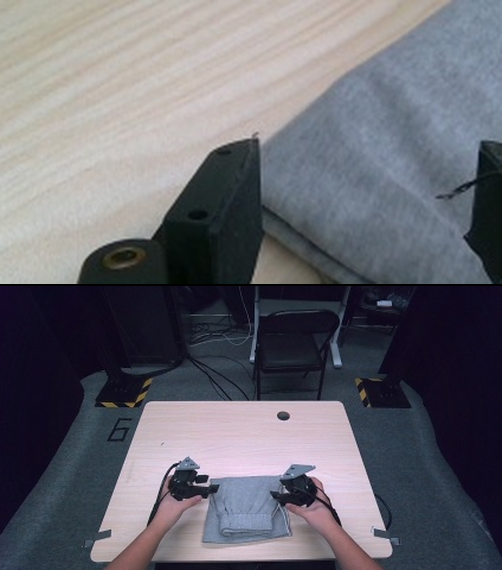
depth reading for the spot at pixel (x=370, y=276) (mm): 117
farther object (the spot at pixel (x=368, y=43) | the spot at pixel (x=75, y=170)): spot at pixel (x=368, y=43)
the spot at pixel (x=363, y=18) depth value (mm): 200
